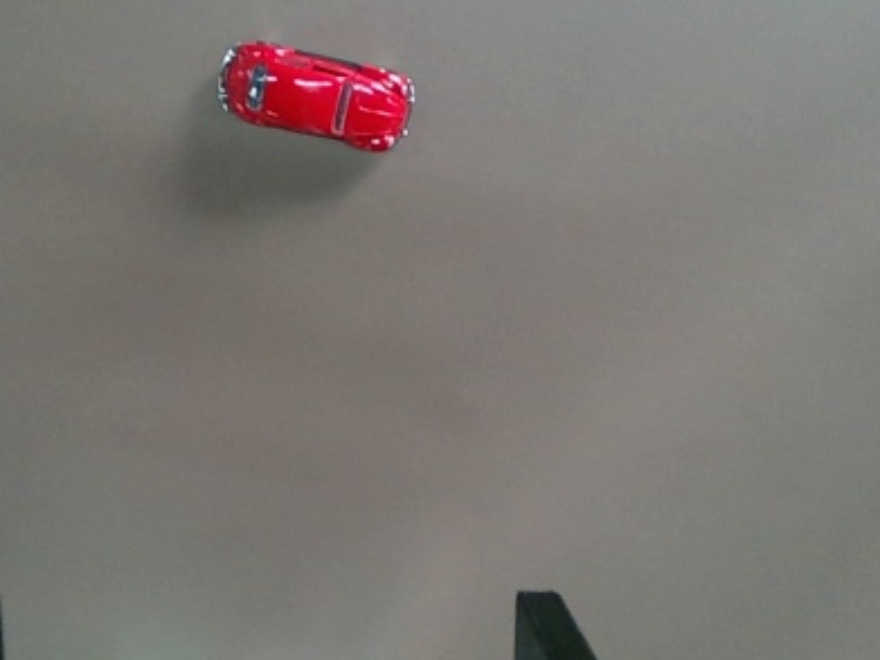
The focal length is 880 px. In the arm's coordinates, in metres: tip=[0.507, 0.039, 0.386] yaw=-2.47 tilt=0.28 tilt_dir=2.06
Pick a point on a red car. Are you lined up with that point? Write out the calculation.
Red car: at (271, 84)
Spot straight below the gripper: (330, 150)
Error right in the picture ≈ -0.031 m
Error up in the picture ≈ 0.046 m
Picture right, in the arm's axes = (cos(yaw), sin(yaw)) = (cos(-2.47), sin(-2.47)) = (-0.783, -0.622)
Picture up, in the arm's axes = (-sin(yaw), cos(yaw)) = (0.622, -0.783)
Move = error right × picture right + error up × picture up = -0.031 × (-0.783, -0.622) + 0.046 × (0.622, -0.783) = (0.053, -0.017) m
Goal = tip + move = (0.507, 0.039) + (0.053, -0.017) = (0.560, 0.022) m
Length of the move = √(0.053² + (-0.017)²) = 0.056 m
Lined up (within 0.02 m)? 0.056 ≥ 0.02, so no
